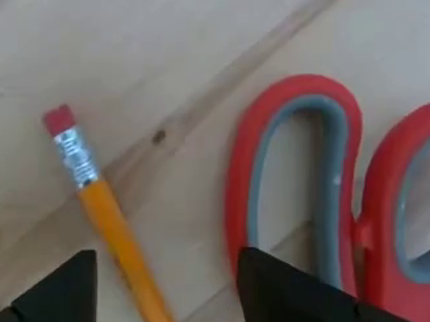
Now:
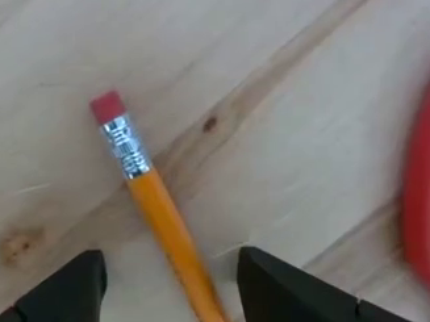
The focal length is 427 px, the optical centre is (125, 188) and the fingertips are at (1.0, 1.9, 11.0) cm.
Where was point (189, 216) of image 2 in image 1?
[137, 223]
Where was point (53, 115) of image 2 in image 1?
[9, 125]
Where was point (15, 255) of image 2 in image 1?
out of view
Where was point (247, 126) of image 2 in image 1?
[192, 140]
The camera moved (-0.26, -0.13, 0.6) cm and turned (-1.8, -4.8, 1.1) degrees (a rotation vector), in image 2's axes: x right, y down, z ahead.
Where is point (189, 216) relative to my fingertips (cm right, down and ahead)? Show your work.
In image 1: (137, 223)
Lens distortion: small
Without the rotation = (137, 223) rotated by (1.8, 4.8, -1.1) degrees = (173, 209)
Shift in x = 173 - 189 = -16 px
Pixels from centre = 173 - 125 = 48 px
Depth = (focal length * move right - pixels from centre * move ahead) / shift = (427 * (-0.26) - 48 * 0.6) / (-16) = (-111.02 - 28.8) / (-16) = -139.82 / (-16) = 8.7 cm
Right of the camera = (x - centre x) * depth / focal length = (189 - 125) * 8.7 / 427 = 1.3 cm
Down from the camera = (y - centre y) * depth / focal length = (216 - 188) * 8.7 / 427 = 0.6 cm
From the fingertips = (right, down, depth) - fingertips = (1.3, 0.6, 8.7) - (1.0, 1.9, 11.0) = (0.3, -1.3, -2.3) cm
Between the fingers? no
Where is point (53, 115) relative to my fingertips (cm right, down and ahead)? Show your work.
In image 1: (9, 125)
Lens distortion: small
Without the rotation = (9, 125) rotated by (1.8, 4.8, -1.1) degrees = (45, 114)
Shift in x = 45 - 53 = -8 px, too small to triangulate
Estimated depth ≈ 9.1 cm
Right of the camera = (x - centre x) * depth / focal length = (53 - 125) * 9.1 / 427 = -1.5 cm
Down from the camera = (y - centre y) * depth / focal length = (115 - 188) * 9.1 / 427 = -1.6 cm
From the fingertips = (right, down, depth) - fingertips = (-1.5, -1.6, 9.1) - (1.0, 1.9, 11.0) = (-2.5, -3.5, -1.9) cm
Between the fingers? no
